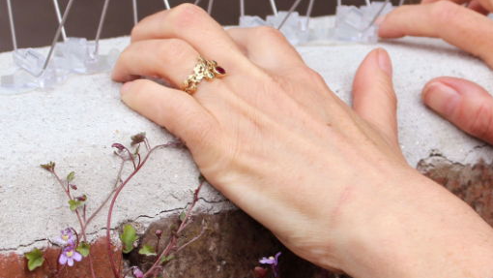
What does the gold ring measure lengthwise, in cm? 2.3
